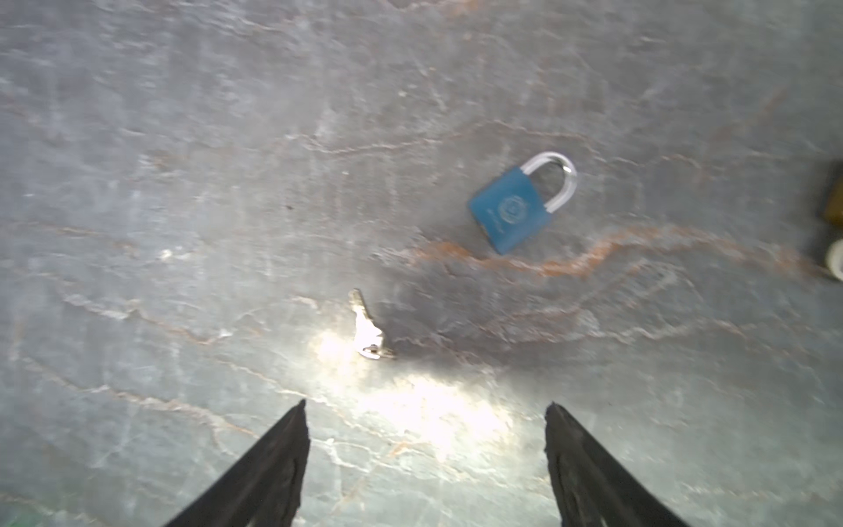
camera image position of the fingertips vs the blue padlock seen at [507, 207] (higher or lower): lower
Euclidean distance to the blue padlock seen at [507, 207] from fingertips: 78 millimeters
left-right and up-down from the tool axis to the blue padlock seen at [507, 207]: right 33 millimeters / up 50 millimeters
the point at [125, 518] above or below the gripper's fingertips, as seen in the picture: below
